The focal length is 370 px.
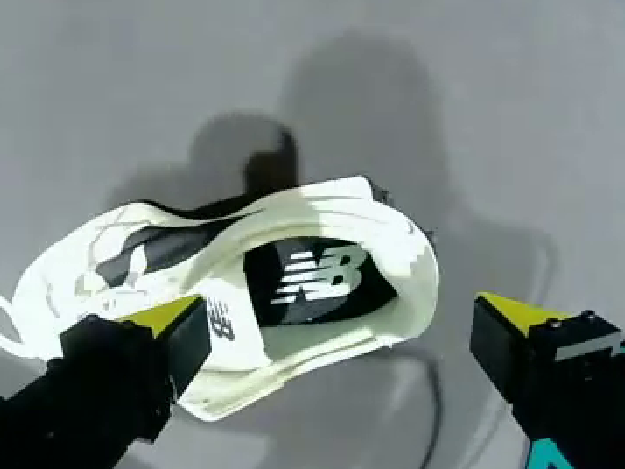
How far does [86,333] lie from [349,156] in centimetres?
20.3

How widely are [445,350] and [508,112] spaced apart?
0.199 meters

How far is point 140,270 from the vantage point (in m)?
0.181

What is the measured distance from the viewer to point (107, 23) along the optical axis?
214 millimetres

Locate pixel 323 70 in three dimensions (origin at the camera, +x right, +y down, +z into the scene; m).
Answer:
(0.006, -0.110, 0.233)

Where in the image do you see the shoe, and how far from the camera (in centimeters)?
(279, 291), 21.9 centimeters

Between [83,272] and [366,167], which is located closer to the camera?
[83,272]

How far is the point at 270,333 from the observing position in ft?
0.689

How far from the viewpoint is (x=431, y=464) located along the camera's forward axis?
0.319 metres

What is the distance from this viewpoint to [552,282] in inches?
11.04

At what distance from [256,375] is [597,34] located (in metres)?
0.390

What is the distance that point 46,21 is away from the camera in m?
0.207

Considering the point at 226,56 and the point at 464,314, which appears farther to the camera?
the point at 464,314

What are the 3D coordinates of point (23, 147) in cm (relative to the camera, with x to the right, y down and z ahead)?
(-23.7, -5.6, 22.9)

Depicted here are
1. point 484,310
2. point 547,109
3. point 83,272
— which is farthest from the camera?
point 547,109

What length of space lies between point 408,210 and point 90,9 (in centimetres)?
29.0

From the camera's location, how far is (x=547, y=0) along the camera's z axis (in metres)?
0.226

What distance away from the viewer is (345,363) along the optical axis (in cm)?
28.1
